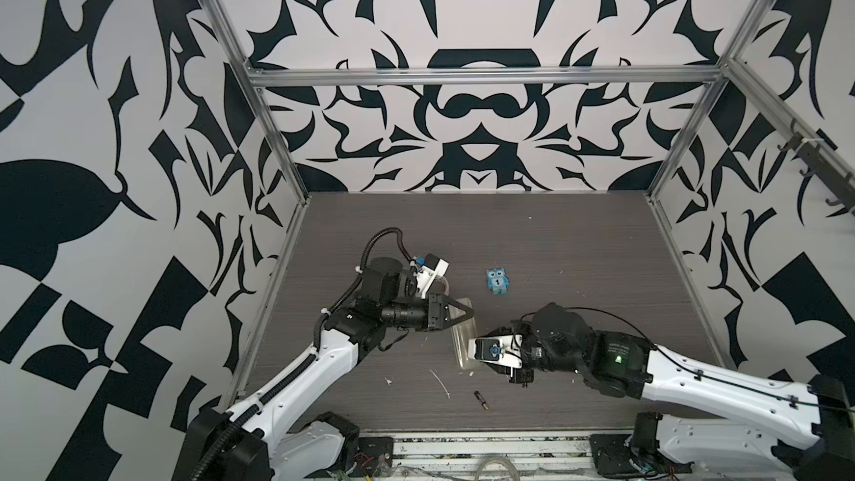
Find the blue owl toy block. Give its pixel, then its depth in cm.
(497, 279), 100.4 cm
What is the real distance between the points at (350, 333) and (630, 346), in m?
0.417
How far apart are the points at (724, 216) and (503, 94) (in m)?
0.657
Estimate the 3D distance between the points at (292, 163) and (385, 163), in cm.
29.2
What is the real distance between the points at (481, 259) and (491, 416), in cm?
40.9
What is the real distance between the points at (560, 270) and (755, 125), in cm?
56.7
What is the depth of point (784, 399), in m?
0.439
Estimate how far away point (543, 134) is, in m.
1.107
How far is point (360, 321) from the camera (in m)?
0.596
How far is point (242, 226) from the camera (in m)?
0.956
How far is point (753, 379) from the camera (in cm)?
46.4
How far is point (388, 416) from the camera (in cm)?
81.5
